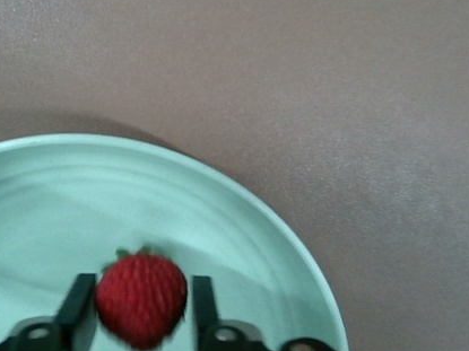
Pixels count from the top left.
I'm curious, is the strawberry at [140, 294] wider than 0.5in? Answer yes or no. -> yes
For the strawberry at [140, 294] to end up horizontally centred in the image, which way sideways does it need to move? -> right
